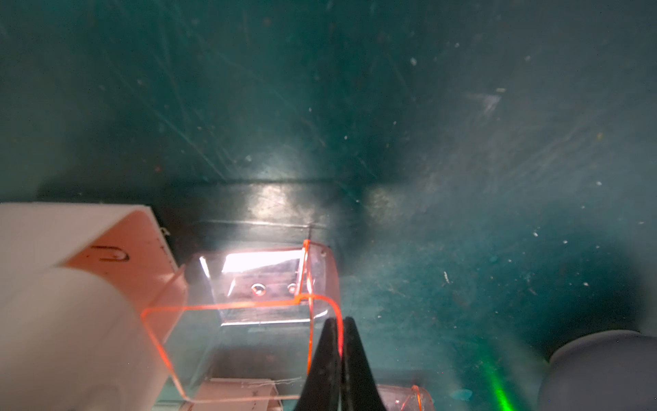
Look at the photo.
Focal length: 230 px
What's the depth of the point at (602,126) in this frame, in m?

0.074

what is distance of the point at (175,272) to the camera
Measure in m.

0.104

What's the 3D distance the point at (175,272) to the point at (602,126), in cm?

17.0

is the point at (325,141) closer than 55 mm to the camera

No.

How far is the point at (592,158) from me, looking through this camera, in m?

0.080

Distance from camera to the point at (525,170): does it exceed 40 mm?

Yes.

